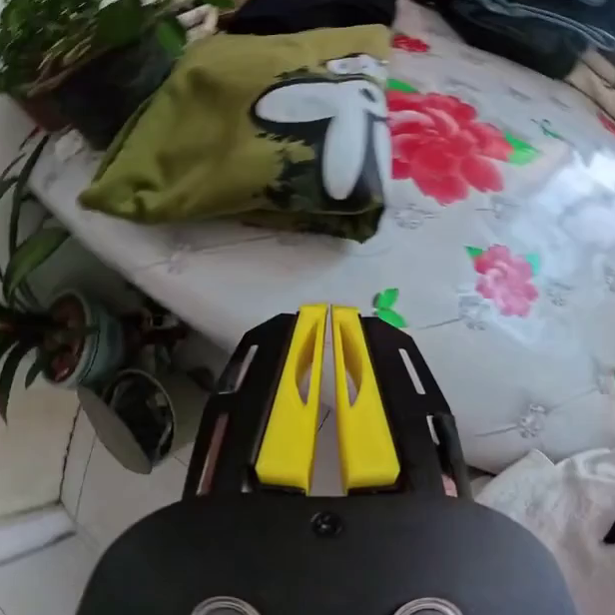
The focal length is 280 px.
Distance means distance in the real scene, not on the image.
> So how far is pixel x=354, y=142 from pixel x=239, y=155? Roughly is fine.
approximately 10 cm
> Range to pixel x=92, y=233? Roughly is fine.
approximately 35 cm
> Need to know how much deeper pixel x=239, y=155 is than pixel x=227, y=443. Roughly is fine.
approximately 15 cm
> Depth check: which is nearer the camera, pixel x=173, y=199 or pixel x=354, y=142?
pixel x=354, y=142
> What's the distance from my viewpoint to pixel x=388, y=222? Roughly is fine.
approximately 28 cm
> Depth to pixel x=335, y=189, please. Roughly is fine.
approximately 21 cm
